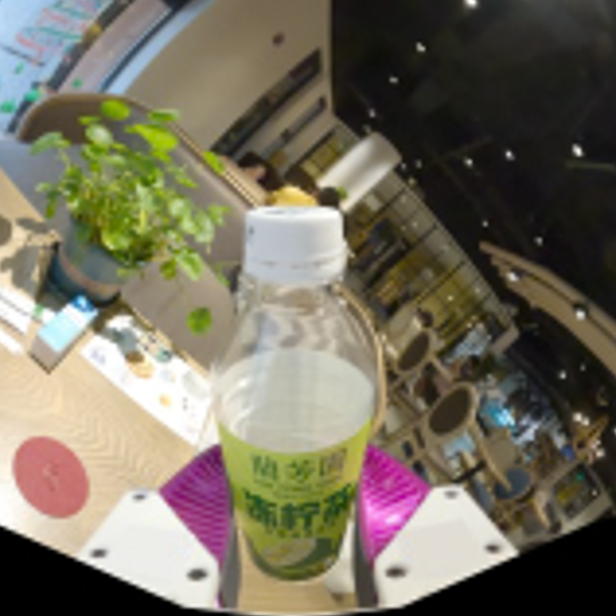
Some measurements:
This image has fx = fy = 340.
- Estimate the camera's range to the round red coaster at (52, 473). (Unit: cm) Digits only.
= 23.8
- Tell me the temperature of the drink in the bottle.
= Can't tell from the photo.
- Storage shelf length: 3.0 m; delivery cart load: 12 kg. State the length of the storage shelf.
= 3.0 m
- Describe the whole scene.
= A gripper with white and magenta jaws holds a clear plastic bottle with a white cap and a green label. Behind it is a light wooden table with a leafy potted plant, a small box, some papers and a red disc. Further back is an indoor seating area with chairs under a dark ceiling dotted with lights.
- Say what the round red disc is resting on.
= The light wooden tabletop.
